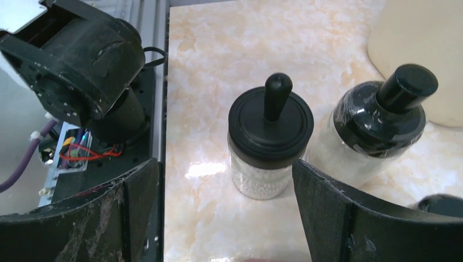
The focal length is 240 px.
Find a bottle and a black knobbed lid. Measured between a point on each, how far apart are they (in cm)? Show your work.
Bottle: pixel (375, 123), depth ≈ 16.1 cm
Black knobbed lid: pixel (271, 117), depth ≈ 16.2 cm
Gap across the image ≈ 7.2 cm
Depth gap = 16.2 - 16.1 = 0.1 cm
Distance = sqrt(gap across the image^2 + depth gap^2) = sqrt(7.2^2 + 0.1^2) = 7.2 cm
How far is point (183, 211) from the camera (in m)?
0.246
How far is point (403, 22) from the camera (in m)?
0.269
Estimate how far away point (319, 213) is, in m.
0.105
